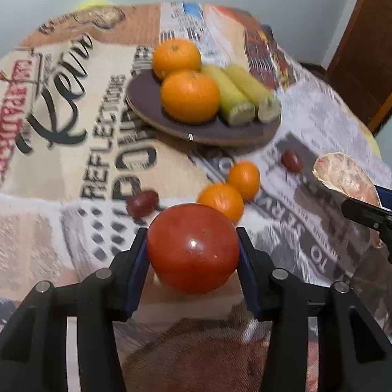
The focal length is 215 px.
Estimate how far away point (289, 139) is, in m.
0.251
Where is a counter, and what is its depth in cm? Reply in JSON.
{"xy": [18, 232], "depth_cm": 13.1}
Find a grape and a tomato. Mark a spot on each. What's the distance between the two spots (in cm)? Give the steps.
Grape: pixel (142, 202), depth: about 16.1 cm
Tomato: pixel (192, 248), depth: about 8.7 cm
Difference in the image plane: about 4.0 cm
Depth difference = 16.1 - 8.7 = 7.4 cm
Total distance = sqrt(difference in the image plane^2 + depth difference^2) = sqrt(4.0^2 + 7.4^2) = 8.4 cm
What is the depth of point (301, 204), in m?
0.192
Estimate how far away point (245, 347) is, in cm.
10.6
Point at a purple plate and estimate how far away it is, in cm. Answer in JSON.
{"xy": [143, 107], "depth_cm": 21.7}
